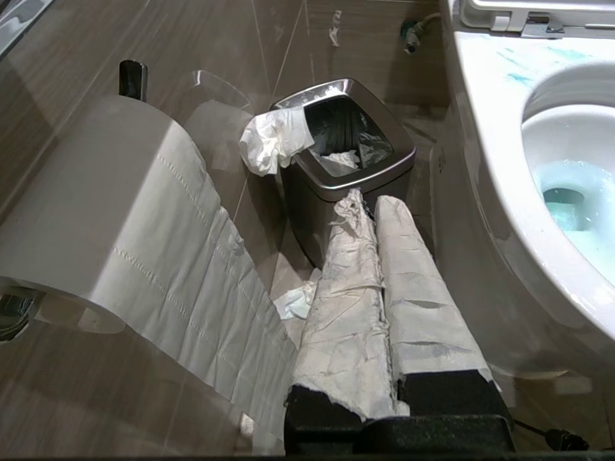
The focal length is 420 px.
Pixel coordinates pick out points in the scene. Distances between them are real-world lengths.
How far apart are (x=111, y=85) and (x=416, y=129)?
0.865 meters

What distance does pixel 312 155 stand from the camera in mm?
632

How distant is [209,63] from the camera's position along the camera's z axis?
1.516 ft

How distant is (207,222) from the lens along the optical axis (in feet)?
0.859

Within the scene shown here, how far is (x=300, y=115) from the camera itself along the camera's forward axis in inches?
24.31

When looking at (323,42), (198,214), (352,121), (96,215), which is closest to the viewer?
(96,215)

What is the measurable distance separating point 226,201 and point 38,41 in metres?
0.324

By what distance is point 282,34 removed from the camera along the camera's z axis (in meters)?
0.761

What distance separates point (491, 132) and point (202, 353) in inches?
15.17

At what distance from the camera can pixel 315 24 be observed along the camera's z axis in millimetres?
962

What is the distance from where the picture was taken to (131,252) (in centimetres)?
19.4

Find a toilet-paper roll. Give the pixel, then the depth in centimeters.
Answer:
[94, 211], 18.7 centimeters

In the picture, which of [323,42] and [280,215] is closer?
[280,215]

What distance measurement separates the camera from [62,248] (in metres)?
0.175

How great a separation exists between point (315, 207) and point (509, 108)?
296 millimetres

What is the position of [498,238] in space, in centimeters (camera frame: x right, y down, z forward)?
(19.7, 0.8, 42.4)

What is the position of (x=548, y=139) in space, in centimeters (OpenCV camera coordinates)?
(34.9, -13.2, 58.7)

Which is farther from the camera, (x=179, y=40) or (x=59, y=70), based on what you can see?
(x=179, y=40)

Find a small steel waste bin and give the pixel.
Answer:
(341, 166)
